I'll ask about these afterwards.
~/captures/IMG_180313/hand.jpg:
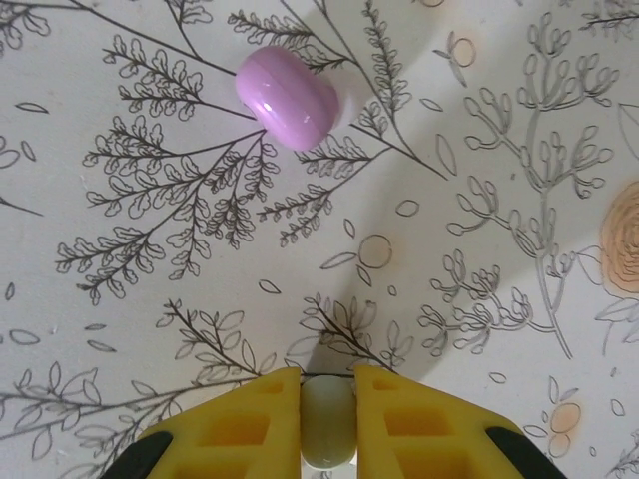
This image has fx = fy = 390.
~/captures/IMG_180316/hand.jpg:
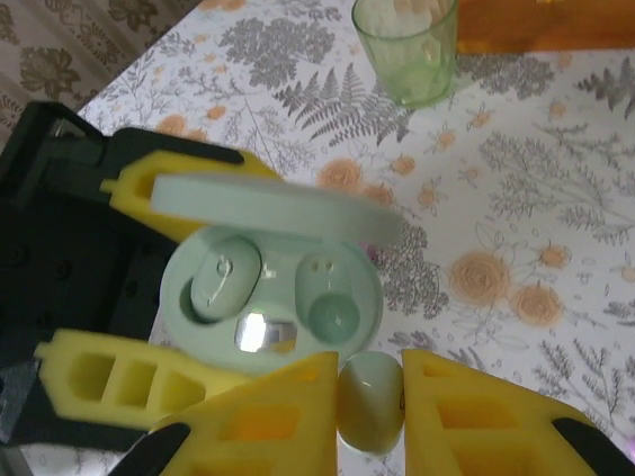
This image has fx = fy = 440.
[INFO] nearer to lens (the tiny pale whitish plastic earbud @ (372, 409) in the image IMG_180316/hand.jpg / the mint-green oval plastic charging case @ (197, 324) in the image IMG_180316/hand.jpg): The tiny pale whitish plastic earbud.
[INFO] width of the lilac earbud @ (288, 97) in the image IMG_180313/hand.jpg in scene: 1.4 cm.
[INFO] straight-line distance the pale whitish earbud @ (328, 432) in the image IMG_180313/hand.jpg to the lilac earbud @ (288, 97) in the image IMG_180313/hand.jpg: 7.1 cm.
